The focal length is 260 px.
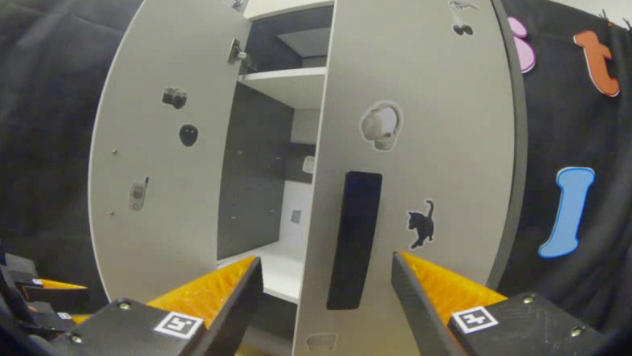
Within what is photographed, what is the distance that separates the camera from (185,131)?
40.7 cm

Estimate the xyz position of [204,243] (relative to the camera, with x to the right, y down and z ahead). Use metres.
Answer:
(-0.235, 0.161, 0.494)

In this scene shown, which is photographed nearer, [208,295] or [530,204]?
[208,295]

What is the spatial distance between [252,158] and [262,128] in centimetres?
9.4

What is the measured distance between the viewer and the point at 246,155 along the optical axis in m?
0.610

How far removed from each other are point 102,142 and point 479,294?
422mm

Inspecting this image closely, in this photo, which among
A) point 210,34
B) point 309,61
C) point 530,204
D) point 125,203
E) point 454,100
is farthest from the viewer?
point 309,61

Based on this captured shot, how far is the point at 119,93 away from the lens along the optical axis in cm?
26.7

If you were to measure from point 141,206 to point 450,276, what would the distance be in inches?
16.39

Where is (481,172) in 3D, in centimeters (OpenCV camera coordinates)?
(19.8, -0.3, 26.3)

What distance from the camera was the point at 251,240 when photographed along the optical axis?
0.691 m

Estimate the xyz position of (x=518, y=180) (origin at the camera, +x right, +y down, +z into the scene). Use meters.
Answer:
(0.266, 0.012, 0.263)

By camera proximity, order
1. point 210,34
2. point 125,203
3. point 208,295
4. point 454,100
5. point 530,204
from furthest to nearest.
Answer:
1. point 530,204
2. point 210,34
3. point 125,203
4. point 454,100
5. point 208,295

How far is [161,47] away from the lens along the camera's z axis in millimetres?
305

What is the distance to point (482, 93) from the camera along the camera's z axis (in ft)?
0.842

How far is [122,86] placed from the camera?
0.880 feet

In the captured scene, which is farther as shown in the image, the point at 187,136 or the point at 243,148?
the point at 243,148

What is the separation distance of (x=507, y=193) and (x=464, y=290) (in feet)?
0.806

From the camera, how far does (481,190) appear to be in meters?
0.265

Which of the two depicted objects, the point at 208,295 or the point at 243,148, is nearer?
the point at 208,295

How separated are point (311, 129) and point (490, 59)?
1.878 ft

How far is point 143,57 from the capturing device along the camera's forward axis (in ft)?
0.928

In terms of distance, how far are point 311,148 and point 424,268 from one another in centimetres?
66.5
